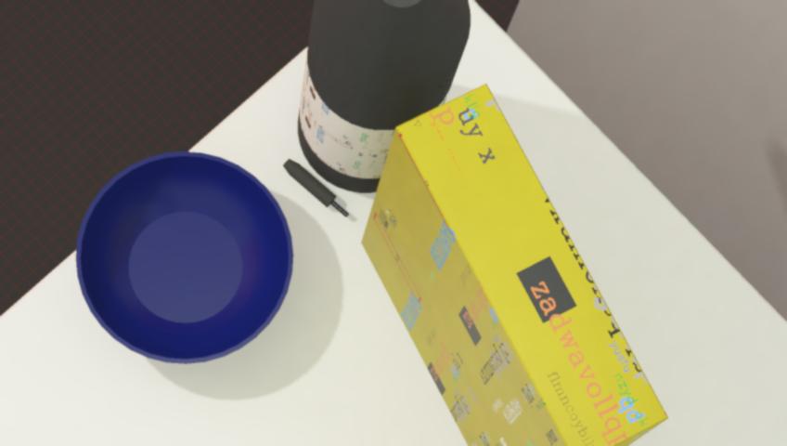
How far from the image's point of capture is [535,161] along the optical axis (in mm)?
1455

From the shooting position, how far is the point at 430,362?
4.582 feet

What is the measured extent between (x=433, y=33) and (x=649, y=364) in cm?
33.9

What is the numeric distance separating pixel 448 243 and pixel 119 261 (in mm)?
316

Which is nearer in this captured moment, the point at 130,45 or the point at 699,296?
the point at 699,296

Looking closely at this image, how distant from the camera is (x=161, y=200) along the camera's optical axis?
4.655ft

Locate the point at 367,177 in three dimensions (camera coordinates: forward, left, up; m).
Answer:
(1.398, 0.016, 0.029)

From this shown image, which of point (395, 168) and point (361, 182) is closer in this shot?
point (395, 168)

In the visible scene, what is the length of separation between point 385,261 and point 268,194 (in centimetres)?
8.7

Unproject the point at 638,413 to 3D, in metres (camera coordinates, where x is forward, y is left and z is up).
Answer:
(1.132, -0.125, -0.097)

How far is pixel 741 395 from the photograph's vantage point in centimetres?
143.1

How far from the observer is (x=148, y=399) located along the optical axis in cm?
140.0

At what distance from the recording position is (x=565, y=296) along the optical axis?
1.143 meters

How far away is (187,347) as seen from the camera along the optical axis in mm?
1390

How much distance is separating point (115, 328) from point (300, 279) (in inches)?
4.95

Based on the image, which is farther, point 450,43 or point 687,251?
point 687,251

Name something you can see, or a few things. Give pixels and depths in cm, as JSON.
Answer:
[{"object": "plug", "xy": [313, 185], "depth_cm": 142.9}]

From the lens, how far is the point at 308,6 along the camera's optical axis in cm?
218.7
